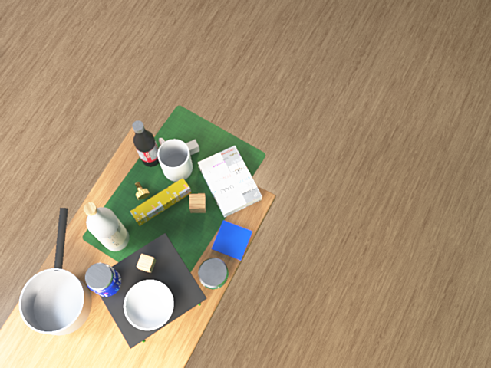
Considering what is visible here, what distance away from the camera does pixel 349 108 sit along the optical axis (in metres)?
2.856

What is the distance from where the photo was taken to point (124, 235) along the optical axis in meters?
1.610

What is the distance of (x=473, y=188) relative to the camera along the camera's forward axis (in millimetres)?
2715

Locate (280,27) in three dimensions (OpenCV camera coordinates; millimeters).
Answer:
(184, -822, 3014)

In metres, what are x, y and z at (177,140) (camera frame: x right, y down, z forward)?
(-0.196, -0.125, 1.652)

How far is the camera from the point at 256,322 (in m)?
2.510

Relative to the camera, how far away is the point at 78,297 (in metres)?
1.610

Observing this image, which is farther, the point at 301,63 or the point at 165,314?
the point at 301,63

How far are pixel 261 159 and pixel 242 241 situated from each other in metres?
0.267

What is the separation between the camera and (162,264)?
1494mm

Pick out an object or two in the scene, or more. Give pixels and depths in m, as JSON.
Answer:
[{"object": "can", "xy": [213, 273], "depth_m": 1.601}, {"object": "mug", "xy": [175, 158], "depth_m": 1.749}]

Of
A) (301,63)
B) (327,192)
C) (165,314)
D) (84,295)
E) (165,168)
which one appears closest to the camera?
(165,314)

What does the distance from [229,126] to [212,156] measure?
3.682 feet

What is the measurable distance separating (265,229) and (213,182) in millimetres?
1000

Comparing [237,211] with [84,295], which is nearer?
[84,295]

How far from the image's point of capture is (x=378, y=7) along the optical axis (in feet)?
10.026

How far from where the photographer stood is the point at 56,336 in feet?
5.180

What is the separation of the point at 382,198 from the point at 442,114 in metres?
0.552
